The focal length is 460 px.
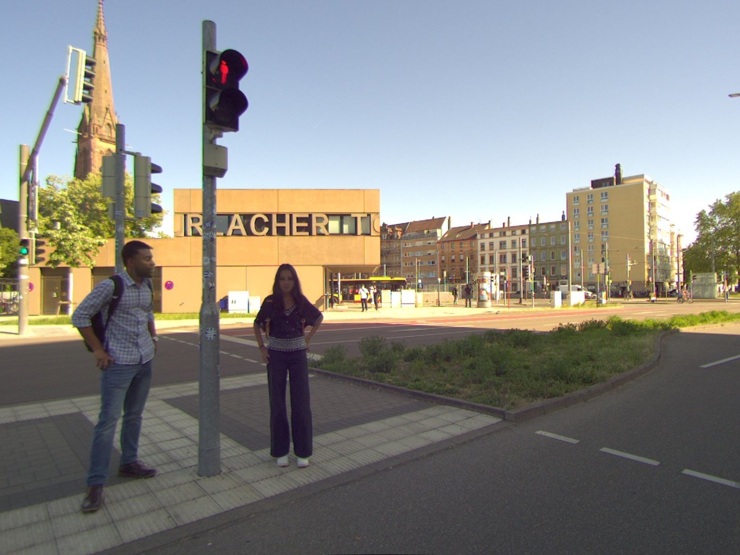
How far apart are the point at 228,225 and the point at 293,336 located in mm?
26423

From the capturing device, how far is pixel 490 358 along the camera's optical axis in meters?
7.55

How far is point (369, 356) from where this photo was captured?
785cm

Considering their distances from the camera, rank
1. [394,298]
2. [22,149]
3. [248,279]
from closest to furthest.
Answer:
[22,149] → [248,279] → [394,298]

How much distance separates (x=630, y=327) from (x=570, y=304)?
2027cm

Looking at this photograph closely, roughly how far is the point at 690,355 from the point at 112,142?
1116 centimetres

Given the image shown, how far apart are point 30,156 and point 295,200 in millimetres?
15886

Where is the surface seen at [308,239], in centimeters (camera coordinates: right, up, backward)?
(-389, 227, -2883)

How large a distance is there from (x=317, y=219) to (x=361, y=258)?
3631mm

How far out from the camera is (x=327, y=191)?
28965 millimetres

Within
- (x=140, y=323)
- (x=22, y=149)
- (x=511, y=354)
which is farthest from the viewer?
(x=22, y=149)

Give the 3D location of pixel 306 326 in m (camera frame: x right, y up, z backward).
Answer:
(-0.56, -0.42, -4.05)

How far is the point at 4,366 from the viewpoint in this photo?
27.1ft

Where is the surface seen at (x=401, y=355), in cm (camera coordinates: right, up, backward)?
(64, -151, -914)

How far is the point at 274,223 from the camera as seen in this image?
28.9 metres

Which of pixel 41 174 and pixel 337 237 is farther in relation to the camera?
pixel 41 174

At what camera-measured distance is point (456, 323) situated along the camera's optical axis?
1777 centimetres

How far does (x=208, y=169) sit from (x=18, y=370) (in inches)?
271

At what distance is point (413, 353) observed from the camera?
8.99 m

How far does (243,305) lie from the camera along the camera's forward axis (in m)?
28.2

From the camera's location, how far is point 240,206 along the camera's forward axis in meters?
28.8

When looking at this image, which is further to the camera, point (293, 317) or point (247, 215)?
point (247, 215)

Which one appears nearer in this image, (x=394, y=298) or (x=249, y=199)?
(x=249, y=199)
